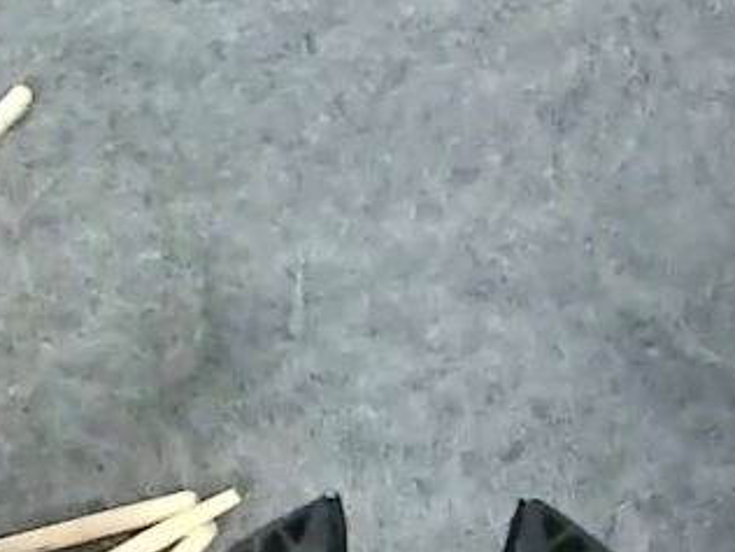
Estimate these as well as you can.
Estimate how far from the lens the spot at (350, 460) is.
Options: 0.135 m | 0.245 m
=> 0.245 m
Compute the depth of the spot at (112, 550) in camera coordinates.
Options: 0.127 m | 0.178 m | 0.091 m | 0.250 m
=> 0.250 m
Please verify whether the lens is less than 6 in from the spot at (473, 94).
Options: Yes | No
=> No
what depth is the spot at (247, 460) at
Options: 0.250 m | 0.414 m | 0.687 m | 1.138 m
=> 0.250 m
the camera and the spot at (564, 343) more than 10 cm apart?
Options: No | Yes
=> Yes
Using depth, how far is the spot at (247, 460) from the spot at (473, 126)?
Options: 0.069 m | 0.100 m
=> 0.100 m
